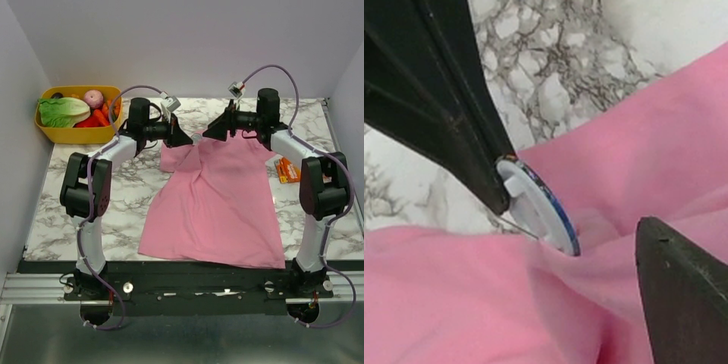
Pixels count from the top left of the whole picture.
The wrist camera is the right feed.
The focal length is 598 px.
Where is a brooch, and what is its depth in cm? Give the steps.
Location: (542, 207)
Edges: (496, 162), (571, 256)
Apparent size = √((571 - 496)² + (256 - 162)²) = 120 px
True size ≈ 4.0 cm
Depth = focal length · true size / apparent size = 598 · 4.0 / 120 = 19.9 cm
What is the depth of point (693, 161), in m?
0.334
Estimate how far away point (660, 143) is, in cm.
35.0
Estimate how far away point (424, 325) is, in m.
0.376
